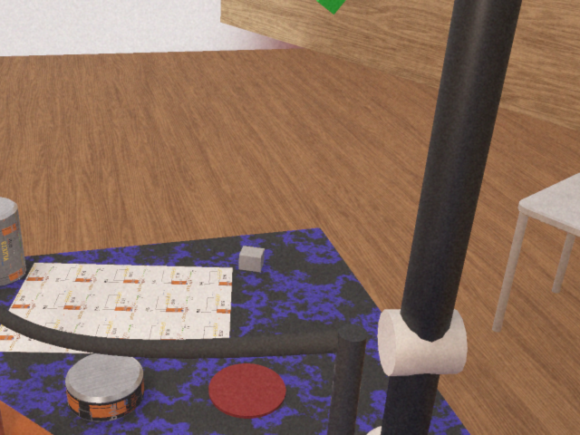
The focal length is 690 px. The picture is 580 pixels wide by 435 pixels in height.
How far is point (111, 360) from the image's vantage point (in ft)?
2.56

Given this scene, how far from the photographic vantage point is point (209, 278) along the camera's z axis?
101.1 centimetres

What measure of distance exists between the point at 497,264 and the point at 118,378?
2.15 meters

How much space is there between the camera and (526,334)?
2.27 metres

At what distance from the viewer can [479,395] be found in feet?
6.53

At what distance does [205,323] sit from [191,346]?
0.47 m

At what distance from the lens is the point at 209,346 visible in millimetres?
438

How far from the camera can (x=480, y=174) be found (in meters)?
0.53

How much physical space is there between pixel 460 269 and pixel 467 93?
154 mm

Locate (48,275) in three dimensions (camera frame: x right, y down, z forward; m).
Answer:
(-0.353, 0.084, 0.993)

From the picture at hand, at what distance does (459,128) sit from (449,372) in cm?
23.5

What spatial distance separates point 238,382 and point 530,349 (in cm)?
163.0

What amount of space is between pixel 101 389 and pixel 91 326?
16.9 cm

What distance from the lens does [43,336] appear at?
54.5 cm

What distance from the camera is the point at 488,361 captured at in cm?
213.3

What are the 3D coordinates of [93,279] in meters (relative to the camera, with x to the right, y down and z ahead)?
(-0.285, 0.090, 0.989)

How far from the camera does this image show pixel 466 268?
2.62 metres

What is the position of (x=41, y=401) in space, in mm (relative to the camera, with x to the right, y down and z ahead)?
(-280, 206, 764)
